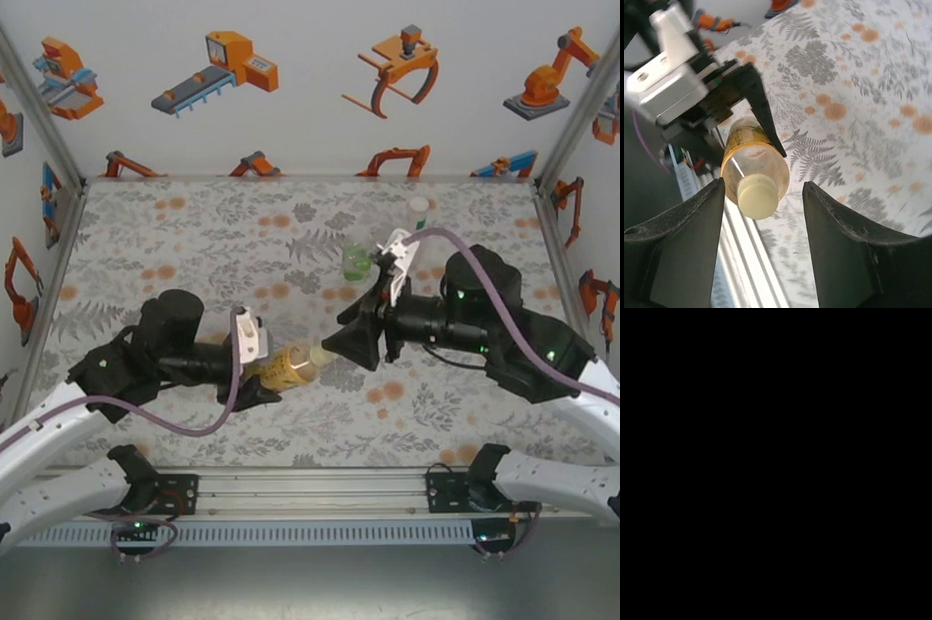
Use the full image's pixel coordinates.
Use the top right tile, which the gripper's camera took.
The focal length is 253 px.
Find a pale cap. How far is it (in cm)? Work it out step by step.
Location: (757, 196)
Endpoints: (758, 173), (758, 219)
Apparent size = 219 − 173 = 46 px
Real size ≈ 3.3 cm
Depth = focal length × real size / apparent size = 253 × 3.3 / 46 = 18.1 cm
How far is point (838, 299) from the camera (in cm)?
8.2
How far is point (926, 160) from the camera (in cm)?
45.7
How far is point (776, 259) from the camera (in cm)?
46.3
